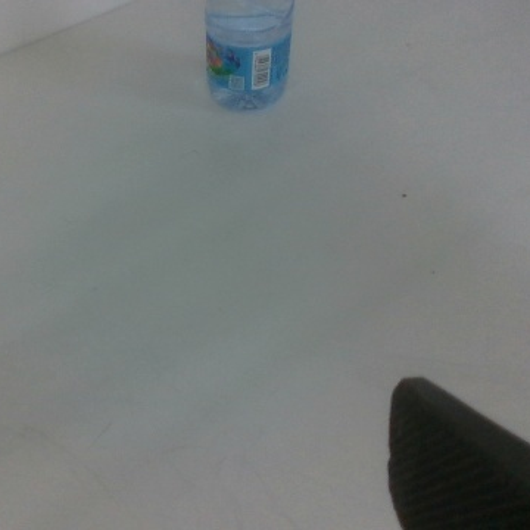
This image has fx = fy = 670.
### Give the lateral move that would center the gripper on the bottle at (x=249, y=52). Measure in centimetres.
It comes to 5 cm to the right.

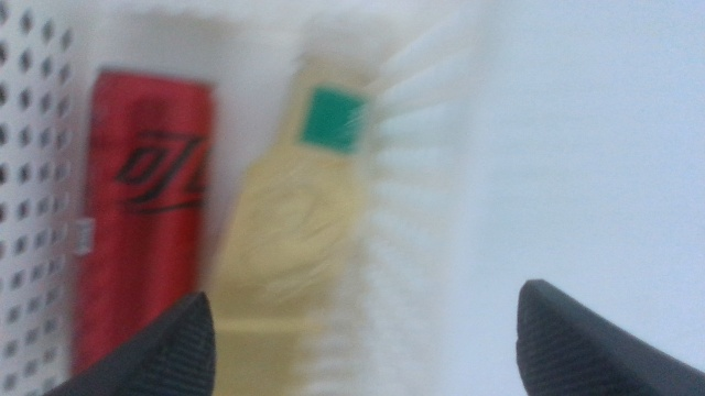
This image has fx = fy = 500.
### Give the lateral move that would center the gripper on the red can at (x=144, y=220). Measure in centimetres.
It comes to 9 cm to the left.

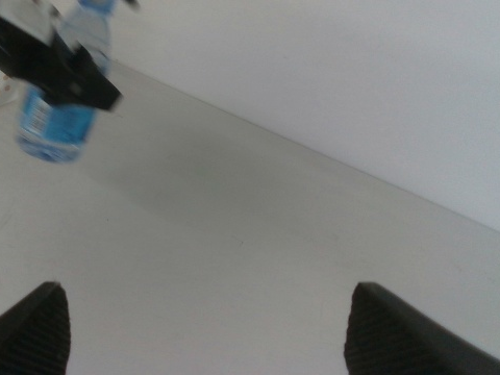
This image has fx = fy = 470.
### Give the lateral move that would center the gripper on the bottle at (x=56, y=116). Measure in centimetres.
It comes to 12 cm to the left.

